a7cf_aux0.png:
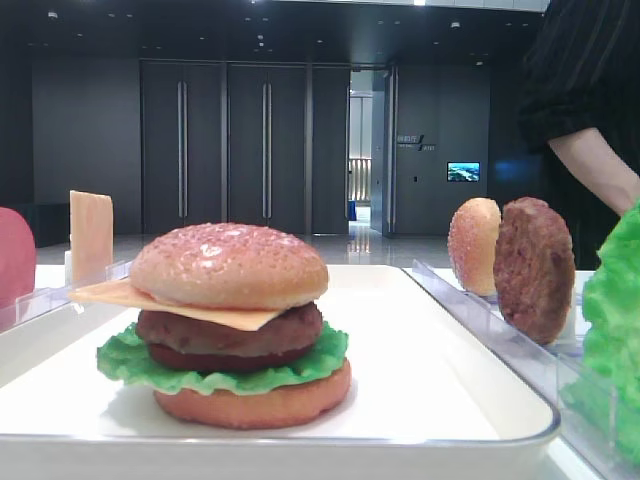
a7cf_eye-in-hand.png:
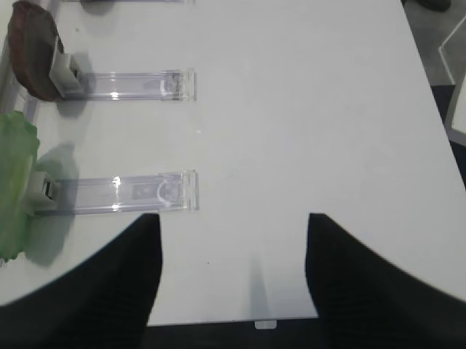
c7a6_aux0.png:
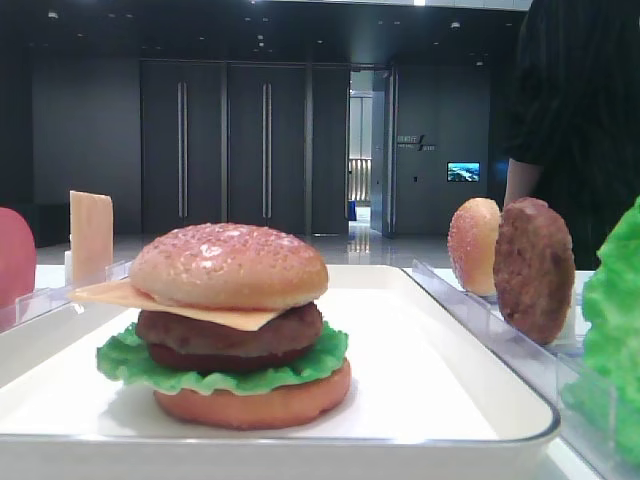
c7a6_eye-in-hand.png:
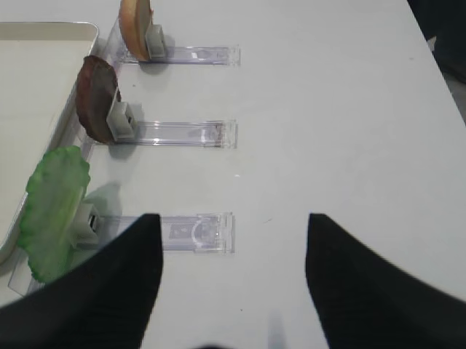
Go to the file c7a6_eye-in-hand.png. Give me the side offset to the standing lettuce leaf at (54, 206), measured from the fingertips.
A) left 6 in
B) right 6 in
A) left 6 in

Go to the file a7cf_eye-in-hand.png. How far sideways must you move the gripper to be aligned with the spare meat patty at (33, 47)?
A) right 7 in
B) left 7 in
B) left 7 in

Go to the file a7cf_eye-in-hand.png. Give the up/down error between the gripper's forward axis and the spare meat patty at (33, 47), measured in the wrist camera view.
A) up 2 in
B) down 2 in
A) up 2 in

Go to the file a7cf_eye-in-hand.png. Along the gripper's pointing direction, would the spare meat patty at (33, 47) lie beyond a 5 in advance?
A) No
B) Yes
B) Yes

